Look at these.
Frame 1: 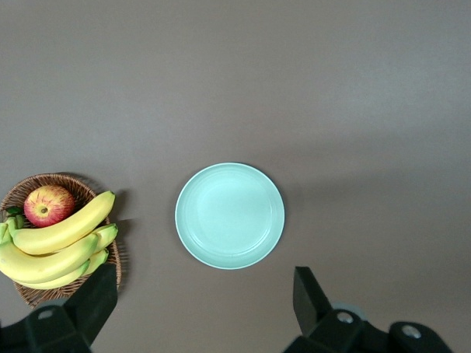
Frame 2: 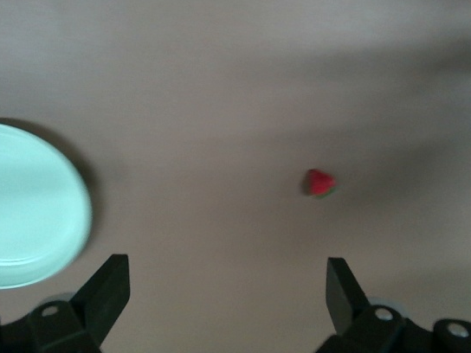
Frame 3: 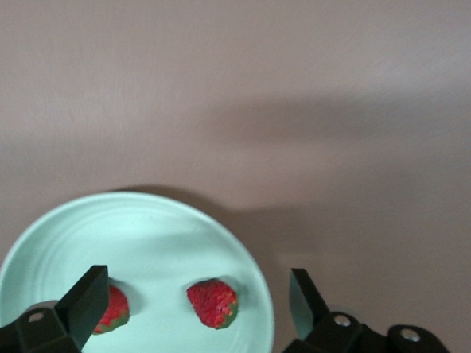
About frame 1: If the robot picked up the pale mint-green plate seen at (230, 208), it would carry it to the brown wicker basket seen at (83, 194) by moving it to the left in the frame.
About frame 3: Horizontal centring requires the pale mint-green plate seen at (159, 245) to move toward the right.
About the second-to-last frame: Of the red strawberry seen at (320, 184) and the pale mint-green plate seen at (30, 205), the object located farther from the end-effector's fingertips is the pale mint-green plate.
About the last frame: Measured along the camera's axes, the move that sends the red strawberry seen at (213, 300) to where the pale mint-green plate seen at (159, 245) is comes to 0.04 m left, 0.03 m up and 0.01 m forward.
